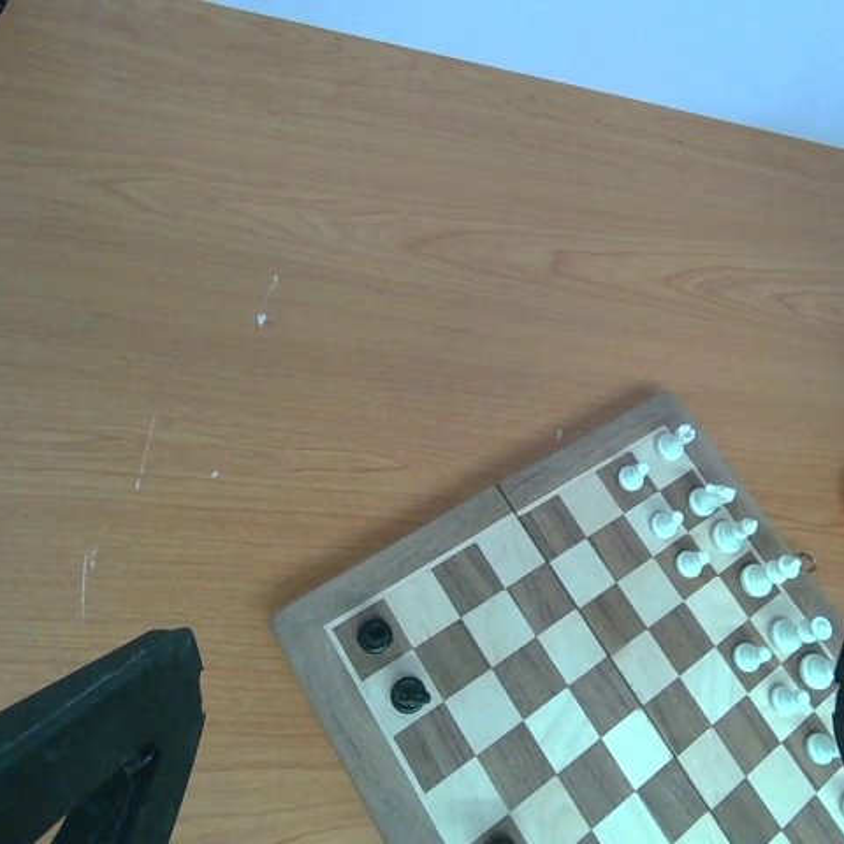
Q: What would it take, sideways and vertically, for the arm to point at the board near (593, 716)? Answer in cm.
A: right 4.0, down 22.0
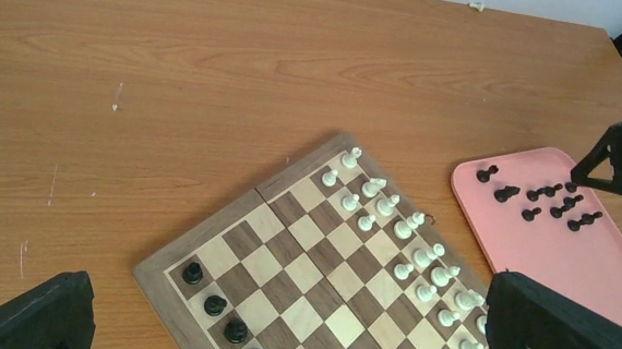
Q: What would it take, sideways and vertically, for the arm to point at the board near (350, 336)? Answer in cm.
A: right 5.7, down 25.7
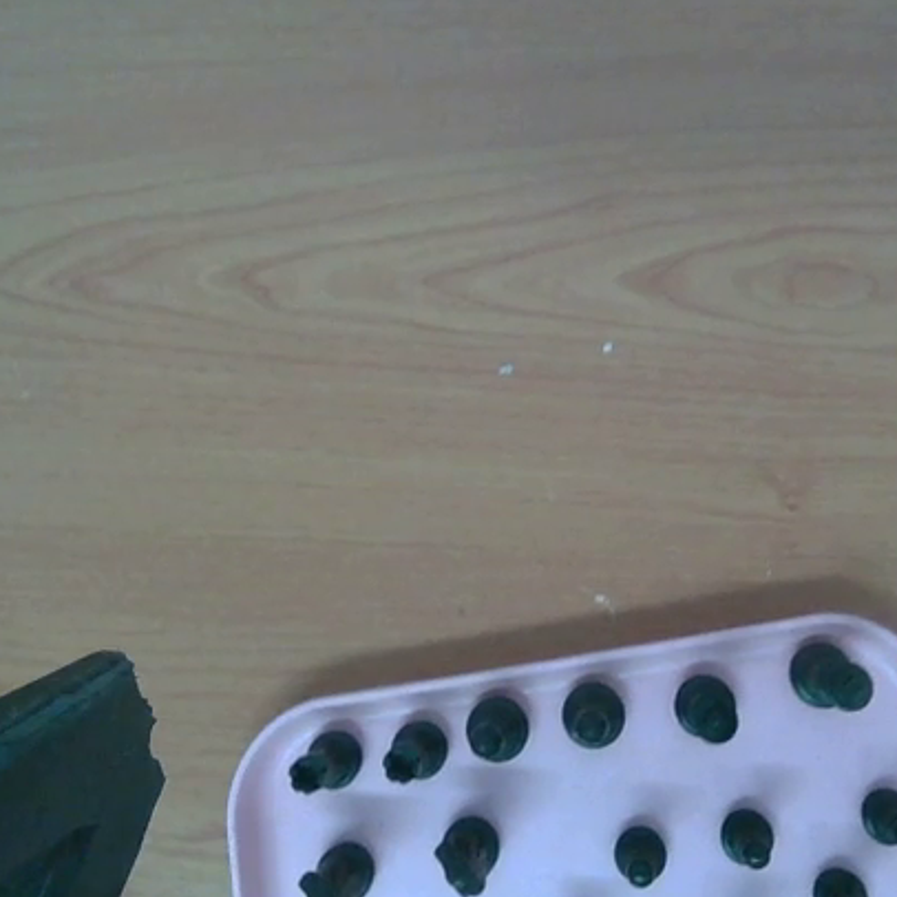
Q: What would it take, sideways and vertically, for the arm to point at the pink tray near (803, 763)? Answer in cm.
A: right 7.1, down 13.9
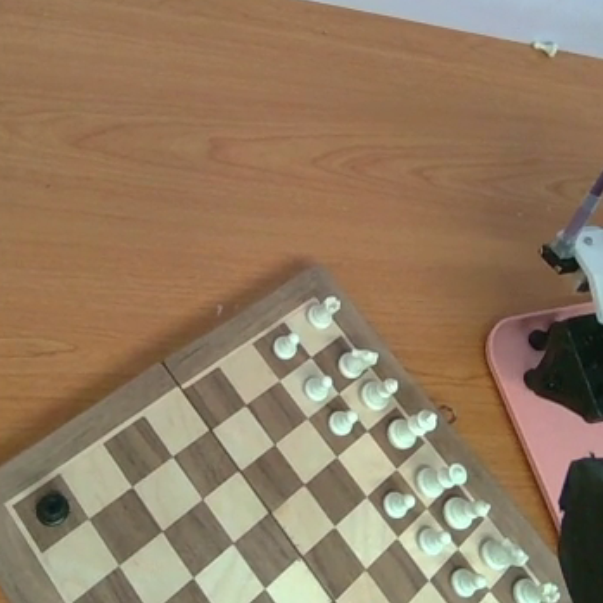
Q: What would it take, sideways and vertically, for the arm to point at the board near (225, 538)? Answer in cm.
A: left 1.3, down 24.3
